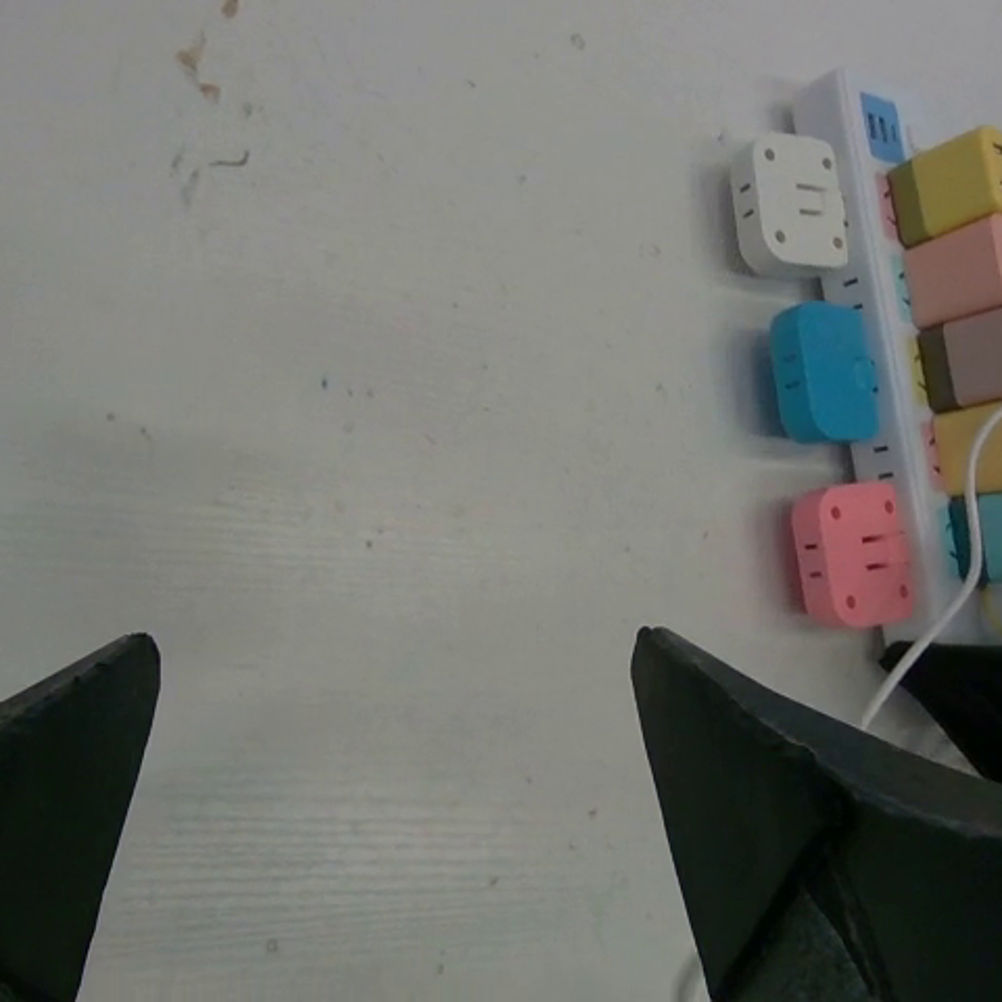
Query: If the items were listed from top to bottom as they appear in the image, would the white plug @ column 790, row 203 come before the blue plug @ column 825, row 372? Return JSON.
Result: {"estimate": "yes"}
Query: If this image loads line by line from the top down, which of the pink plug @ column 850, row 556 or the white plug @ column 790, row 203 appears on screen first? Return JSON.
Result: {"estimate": "the white plug"}
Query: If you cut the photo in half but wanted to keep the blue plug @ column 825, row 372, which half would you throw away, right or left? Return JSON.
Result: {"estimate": "left"}
